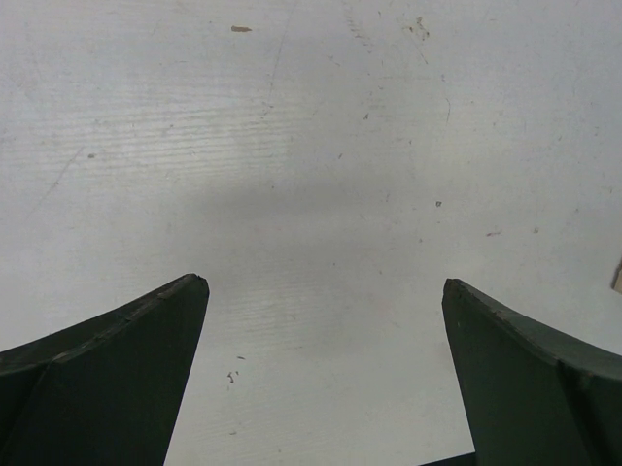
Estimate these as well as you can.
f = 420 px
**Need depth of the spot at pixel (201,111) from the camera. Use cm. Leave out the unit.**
27.9

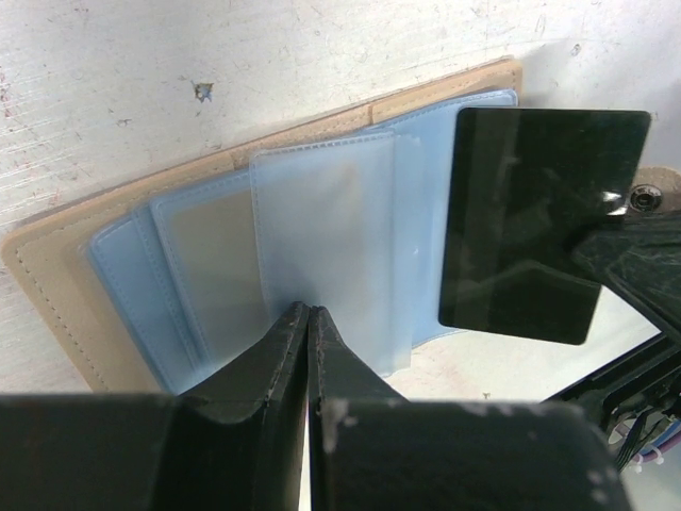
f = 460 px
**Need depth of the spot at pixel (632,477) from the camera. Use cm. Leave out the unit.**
41.0

